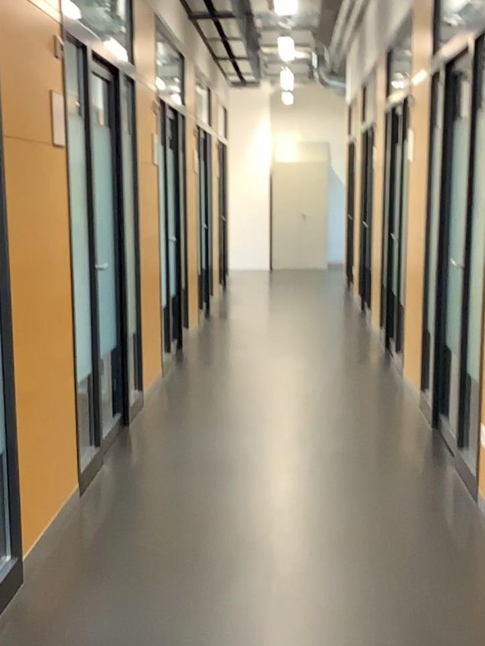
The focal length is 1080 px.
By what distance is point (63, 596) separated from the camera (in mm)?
3724

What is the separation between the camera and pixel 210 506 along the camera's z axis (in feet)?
15.5

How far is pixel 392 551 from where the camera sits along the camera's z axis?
4.16m

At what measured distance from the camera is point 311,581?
3834 millimetres

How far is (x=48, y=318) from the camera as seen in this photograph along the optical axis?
405cm

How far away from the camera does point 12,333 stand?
3.78 meters

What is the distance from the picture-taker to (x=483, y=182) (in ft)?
15.0
